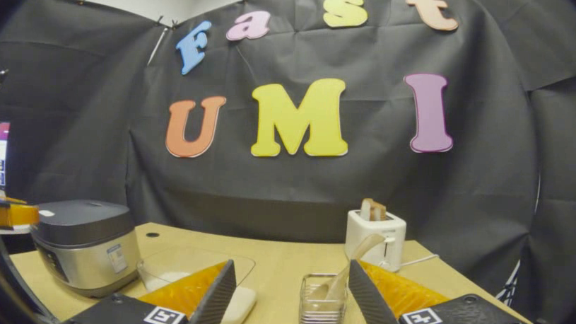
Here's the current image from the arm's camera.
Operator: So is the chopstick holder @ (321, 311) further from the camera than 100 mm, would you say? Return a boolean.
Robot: True
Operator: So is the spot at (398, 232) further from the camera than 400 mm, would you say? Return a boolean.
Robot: True
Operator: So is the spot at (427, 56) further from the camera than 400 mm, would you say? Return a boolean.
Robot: True
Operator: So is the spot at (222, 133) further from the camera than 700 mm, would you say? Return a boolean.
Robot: True
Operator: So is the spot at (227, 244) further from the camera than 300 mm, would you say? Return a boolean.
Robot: True
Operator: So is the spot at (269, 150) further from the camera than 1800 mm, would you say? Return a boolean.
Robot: False
